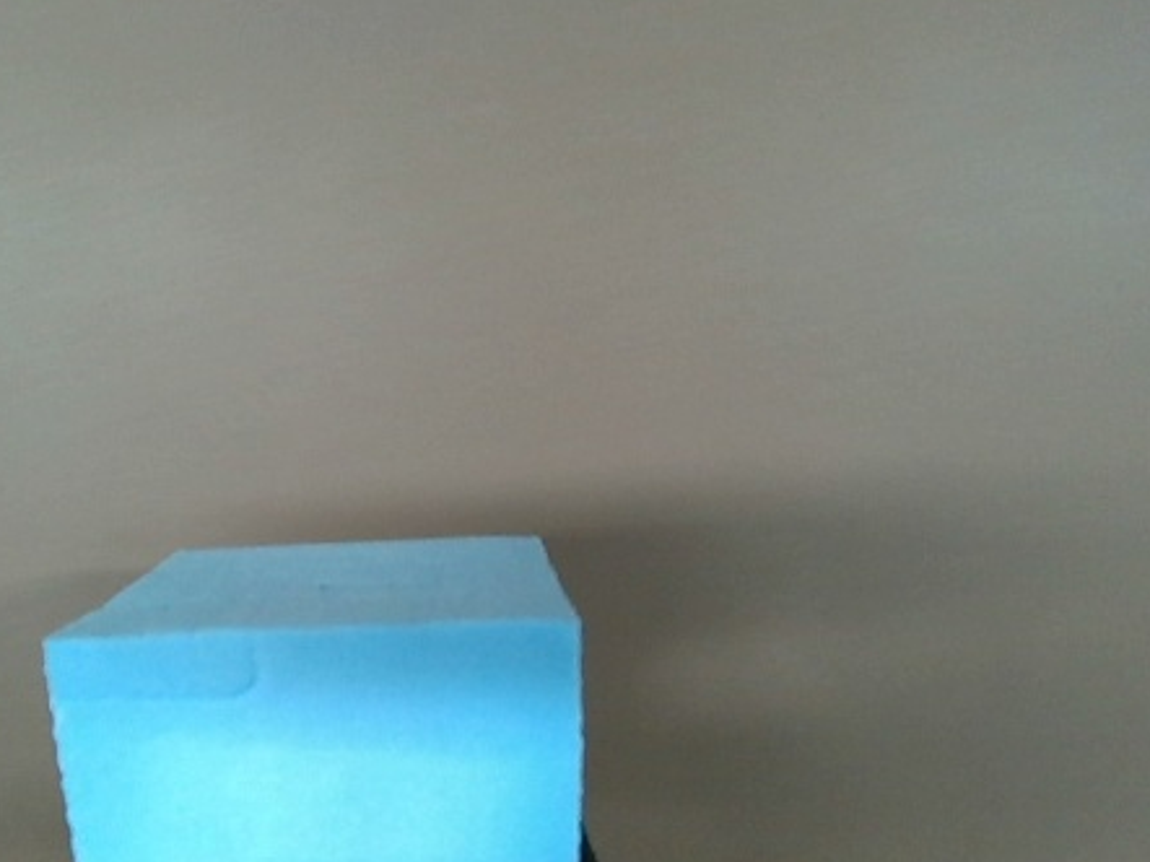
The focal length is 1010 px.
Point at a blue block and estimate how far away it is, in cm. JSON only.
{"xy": [323, 738], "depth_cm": 11.2}
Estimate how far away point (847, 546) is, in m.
0.225
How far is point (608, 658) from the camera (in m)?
0.224
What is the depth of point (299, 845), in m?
0.114
